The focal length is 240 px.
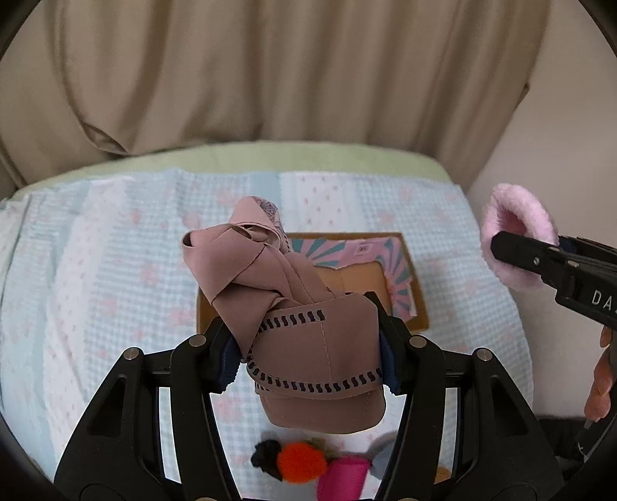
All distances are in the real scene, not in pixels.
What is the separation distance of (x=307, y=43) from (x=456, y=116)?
20.55 inches

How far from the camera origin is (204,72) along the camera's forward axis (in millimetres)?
437

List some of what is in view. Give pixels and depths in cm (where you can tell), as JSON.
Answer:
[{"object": "orange pompom", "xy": [301, 461]}, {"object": "dusty-pink fabric headband", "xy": [293, 308], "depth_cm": 9.1}, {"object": "light blue checked cover", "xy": [115, 278], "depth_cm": 36.3}]

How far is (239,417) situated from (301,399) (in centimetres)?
30.9

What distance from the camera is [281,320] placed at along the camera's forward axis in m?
0.090

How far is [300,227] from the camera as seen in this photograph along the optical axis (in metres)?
0.485

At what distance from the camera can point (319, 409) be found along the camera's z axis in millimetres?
83

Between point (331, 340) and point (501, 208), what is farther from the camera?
point (501, 208)

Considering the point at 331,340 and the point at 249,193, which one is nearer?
the point at 331,340

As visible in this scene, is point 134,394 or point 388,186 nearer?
point 134,394

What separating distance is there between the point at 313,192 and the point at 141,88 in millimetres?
534

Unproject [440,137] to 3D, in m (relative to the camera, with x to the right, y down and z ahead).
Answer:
(0.468, -0.357, 0.701)

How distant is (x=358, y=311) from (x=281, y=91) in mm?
636

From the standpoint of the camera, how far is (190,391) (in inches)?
2.09

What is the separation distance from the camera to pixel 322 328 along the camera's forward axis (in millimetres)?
87

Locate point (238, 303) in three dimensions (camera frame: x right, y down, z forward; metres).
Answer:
(-0.028, 0.027, 0.091)

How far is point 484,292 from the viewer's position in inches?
17.31

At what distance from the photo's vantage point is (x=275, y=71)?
515 millimetres
